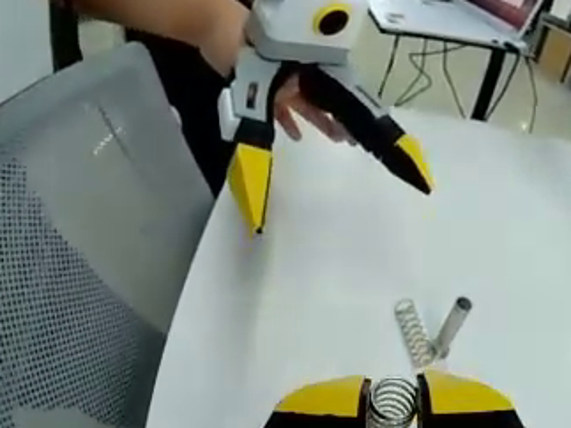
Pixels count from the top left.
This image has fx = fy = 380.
A straight line from the held spring located at x=388, y=418 to point x=110, y=190 would be 0.244 m long.
The scene depth at the held spring located at x=388, y=418 is 0.105 m.
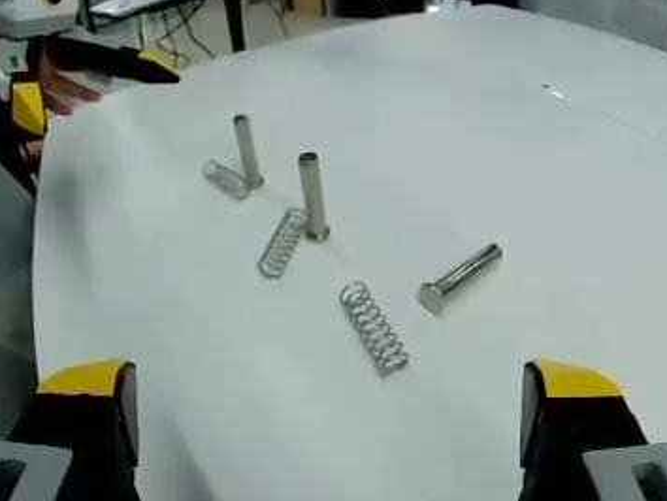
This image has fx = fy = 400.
A straight line from point x=147, y=309 to point x=364, y=289 would be 0.126 m long.
The scene depth at point x=151, y=172 is 0.345 m.
